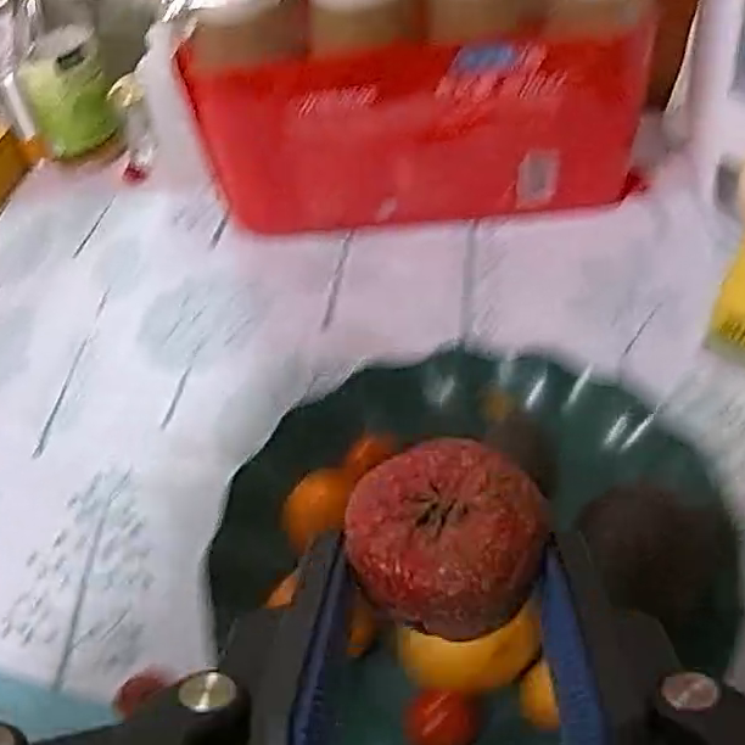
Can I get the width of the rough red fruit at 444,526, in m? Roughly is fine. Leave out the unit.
0.03
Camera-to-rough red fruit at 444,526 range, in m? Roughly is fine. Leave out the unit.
0.10
